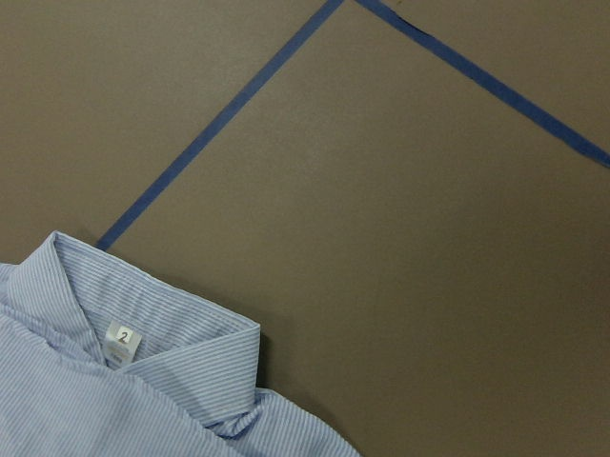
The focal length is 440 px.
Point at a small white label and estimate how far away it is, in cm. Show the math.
Position in the image: (121, 342)
Edges: (111, 365), (127, 327)
Span in pixels = sqrt((127 - 111)^2 + (365 - 327)^2) = 41 px
True span ≈ 2.6 cm
Distance = focal length * true span / span in pixels = 440 * 2.6 / 41 = 27.9 cm
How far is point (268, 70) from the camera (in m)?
0.314
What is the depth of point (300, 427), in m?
0.251
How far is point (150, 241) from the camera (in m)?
0.298
